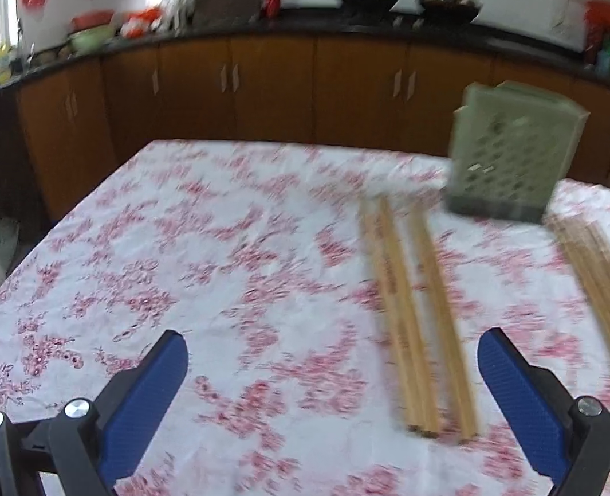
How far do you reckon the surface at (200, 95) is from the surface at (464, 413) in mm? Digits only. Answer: 1608
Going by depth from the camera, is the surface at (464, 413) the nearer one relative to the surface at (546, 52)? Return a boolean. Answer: true
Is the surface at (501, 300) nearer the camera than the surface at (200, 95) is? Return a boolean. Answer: true
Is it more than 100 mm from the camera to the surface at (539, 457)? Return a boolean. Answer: false
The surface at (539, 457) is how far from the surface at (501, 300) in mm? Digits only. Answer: 216
